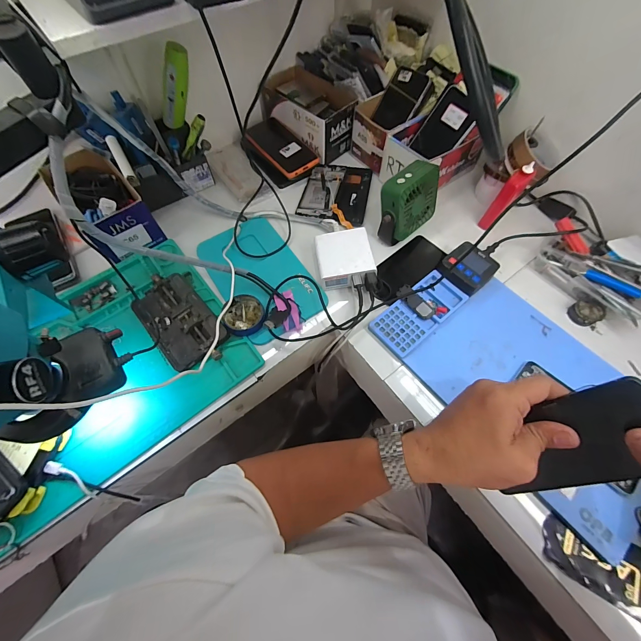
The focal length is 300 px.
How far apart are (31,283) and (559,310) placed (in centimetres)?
70.3

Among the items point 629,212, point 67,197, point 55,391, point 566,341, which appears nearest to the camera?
point 55,391

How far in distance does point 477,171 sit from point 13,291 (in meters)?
0.755

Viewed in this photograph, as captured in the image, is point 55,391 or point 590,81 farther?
point 590,81

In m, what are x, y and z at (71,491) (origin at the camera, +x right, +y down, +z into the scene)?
(-0.296, 0.203, 0.358)

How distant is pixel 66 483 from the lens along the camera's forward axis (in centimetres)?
36.0

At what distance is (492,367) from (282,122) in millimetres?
607

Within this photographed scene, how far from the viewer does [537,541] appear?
0.342m

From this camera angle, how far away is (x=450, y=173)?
575 millimetres

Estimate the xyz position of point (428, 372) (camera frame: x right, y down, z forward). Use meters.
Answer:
(0.152, 0.073, 0.425)

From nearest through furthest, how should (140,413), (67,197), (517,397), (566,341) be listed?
1. (517,397)
2. (67,197)
3. (140,413)
4. (566,341)

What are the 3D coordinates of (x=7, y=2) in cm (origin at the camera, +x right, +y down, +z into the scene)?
(-29.7, -30.3, 28.6)

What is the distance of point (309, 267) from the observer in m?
0.515

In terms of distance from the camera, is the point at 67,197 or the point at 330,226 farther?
the point at 330,226

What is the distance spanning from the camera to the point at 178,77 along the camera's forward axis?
0.465 m

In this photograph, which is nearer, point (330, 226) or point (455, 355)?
point (455, 355)

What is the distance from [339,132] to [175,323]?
0.477 m

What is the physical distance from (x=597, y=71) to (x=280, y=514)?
729 millimetres

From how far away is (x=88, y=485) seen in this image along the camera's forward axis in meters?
0.360

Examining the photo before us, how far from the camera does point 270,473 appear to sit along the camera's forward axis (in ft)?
1.034

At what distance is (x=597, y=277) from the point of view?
0.465 metres

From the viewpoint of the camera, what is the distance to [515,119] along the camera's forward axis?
548mm

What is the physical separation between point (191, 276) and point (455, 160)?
51.2 centimetres
